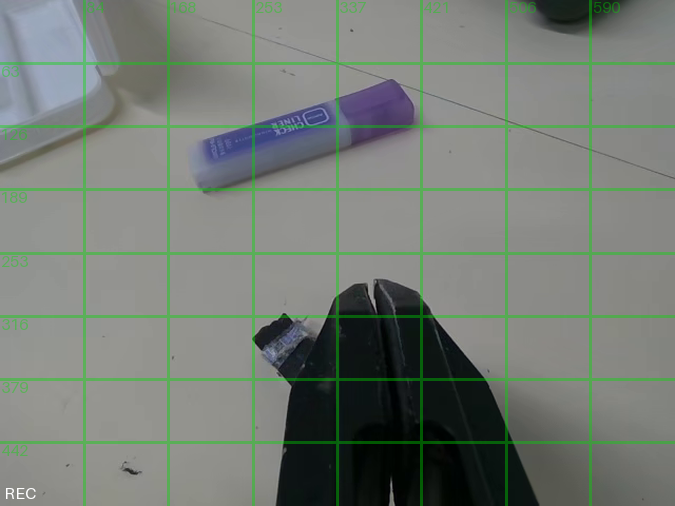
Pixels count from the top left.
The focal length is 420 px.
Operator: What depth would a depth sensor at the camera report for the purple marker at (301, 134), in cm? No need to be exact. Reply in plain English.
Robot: 21 cm.
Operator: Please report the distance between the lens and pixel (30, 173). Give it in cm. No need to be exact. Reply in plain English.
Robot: The depth is 24 cm.
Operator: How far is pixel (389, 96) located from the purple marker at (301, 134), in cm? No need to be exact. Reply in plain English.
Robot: I get 5 cm.
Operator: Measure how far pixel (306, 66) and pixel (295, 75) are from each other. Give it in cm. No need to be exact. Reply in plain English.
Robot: That's roughly 1 cm.
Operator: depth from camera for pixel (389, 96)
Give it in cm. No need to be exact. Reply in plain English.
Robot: 21 cm.
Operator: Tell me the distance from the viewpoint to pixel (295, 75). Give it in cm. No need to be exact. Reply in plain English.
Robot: Close to 27 cm.
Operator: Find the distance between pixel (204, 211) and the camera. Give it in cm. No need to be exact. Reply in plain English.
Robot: 21 cm or so.
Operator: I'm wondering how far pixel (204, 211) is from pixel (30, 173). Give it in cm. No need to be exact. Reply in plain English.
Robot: 11 cm or so.
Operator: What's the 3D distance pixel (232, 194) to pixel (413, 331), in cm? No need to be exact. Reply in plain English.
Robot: 17 cm
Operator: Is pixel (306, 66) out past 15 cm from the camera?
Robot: Yep.
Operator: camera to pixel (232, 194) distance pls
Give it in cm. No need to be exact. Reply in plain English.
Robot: That's 22 cm.
